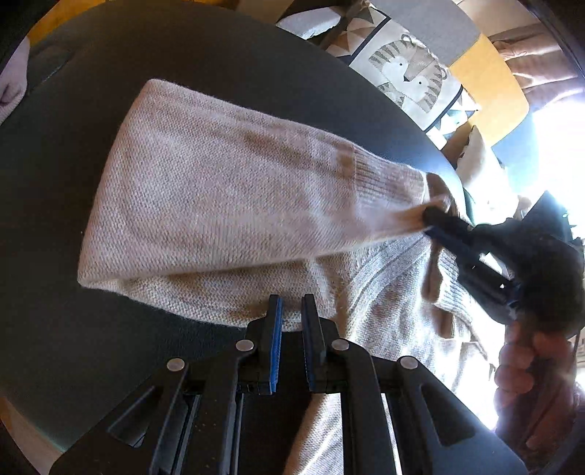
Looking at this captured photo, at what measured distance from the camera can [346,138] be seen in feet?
0.72

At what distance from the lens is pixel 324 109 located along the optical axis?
0.22 metres

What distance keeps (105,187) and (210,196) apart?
0.07 m

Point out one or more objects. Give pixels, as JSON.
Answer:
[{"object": "dark table", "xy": [66, 190]}]

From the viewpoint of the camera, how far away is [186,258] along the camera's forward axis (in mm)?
106

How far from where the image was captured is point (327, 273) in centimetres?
14.5

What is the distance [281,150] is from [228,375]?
0.14m

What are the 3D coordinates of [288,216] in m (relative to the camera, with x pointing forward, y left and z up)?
(0.136, 0.001, 0.017)

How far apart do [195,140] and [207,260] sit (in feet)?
0.25

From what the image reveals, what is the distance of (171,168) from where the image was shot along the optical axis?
0.11m

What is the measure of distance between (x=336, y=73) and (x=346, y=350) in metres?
0.35

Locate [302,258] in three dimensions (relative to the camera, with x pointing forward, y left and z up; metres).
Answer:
(0.136, -0.008, -0.009)

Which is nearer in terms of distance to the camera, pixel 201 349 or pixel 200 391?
pixel 200 391

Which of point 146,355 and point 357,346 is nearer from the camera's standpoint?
point 357,346

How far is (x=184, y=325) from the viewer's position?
0.12 metres

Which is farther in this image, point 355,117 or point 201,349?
point 355,117

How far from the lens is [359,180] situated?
16.5 centimetres

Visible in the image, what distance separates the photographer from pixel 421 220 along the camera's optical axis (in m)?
0.16
